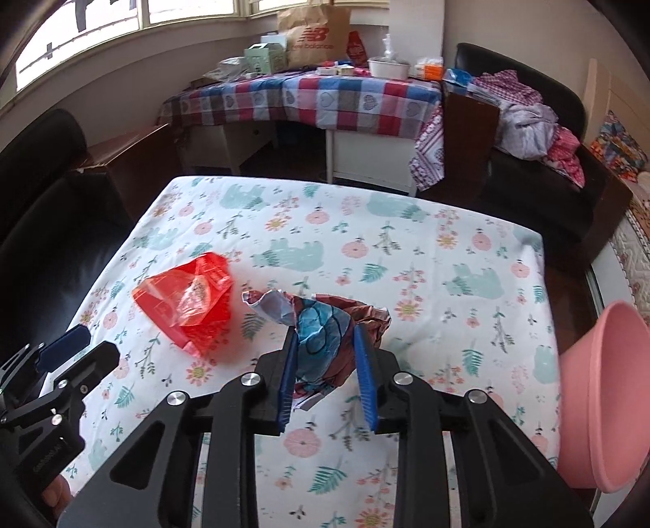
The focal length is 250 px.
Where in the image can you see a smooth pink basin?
(605, 390)

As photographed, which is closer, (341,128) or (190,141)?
(341,128)

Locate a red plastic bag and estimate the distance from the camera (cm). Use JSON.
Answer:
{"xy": [191, 300], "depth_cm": 16.5}

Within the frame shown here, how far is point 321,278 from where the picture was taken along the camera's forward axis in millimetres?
217

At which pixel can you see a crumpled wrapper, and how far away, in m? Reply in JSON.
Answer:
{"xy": [321, 341], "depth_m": 0.115}

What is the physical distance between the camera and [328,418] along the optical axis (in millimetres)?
145

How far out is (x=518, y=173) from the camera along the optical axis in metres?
0.630

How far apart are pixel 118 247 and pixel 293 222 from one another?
48.9cm

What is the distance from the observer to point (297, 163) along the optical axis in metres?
1.283

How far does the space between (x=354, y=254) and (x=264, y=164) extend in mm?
1266

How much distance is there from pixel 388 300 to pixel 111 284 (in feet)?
0.997

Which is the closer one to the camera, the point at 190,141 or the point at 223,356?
the point at 223,356

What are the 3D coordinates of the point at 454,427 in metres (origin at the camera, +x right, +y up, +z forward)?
(0.040, -0.050, 0.059)

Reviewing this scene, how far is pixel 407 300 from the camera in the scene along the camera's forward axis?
0.201m

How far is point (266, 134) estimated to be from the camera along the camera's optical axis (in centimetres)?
130.2

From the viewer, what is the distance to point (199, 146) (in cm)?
109.9

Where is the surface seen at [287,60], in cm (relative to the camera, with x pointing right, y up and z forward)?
(-18.8, 101.1, 90.2)

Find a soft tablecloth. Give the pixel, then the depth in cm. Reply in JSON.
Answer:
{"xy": [406, 251], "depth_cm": 23.3}

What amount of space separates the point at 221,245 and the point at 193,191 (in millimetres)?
128

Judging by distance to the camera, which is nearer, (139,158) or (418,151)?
(139,158)

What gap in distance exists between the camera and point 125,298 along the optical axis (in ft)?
0.667
